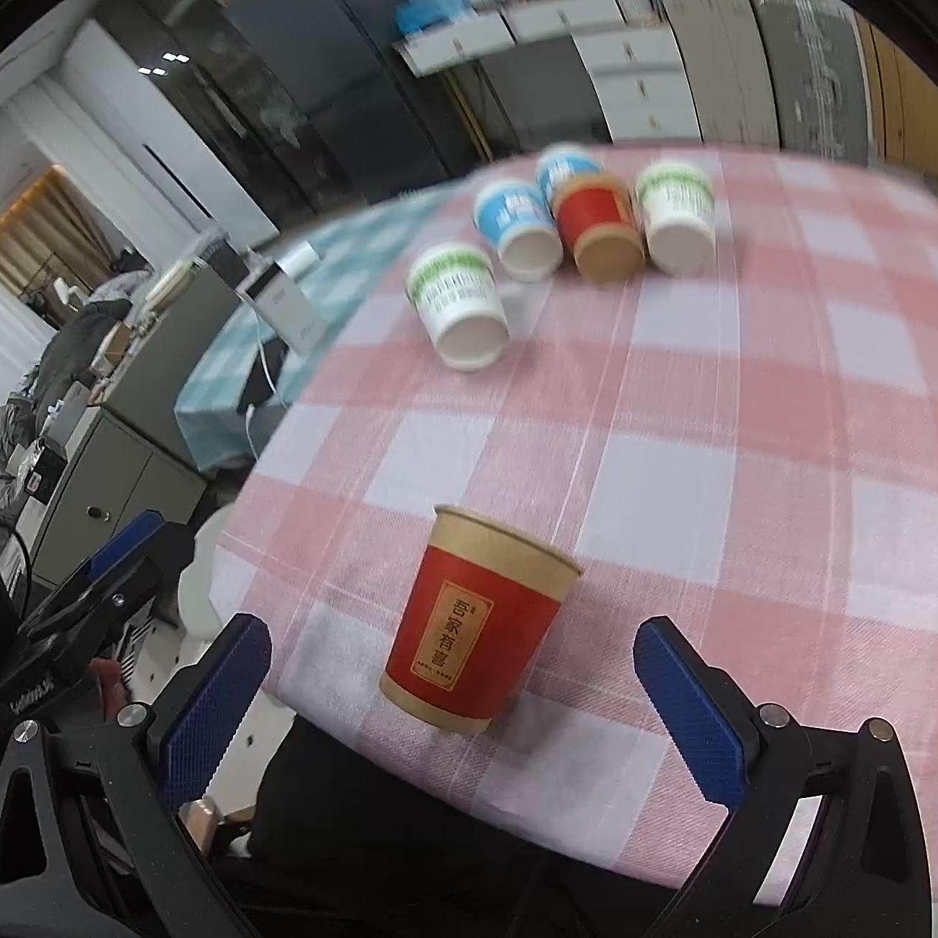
**Question:** Any idea how wide the red cup at (489, 591) is? Tell me briefly.
**Answer:** Width-wise, the red cup at (489, 591) comes in at 57 mm.

**Question:** Looking at this photo, what's the depth of the white cup at (453, 294)? Tell me briefly.
**Answer:** The white cup at (453, 294) sits 284 mm from the camera.

**Question:** The white cup at (453, 294) is how far from the cloth at (765, 451)? Tell me briefly.
**Answer:** The distance from the cloth at (765, 451) to the white cup at (453, 294) is 224 mm.

**Question:** Estimate how far from the lens the cloth at (765, 451) is. Tell me briefly.
**Answer:** The z-distance from the camera to the cloth at (765, 451) is 199 mm.

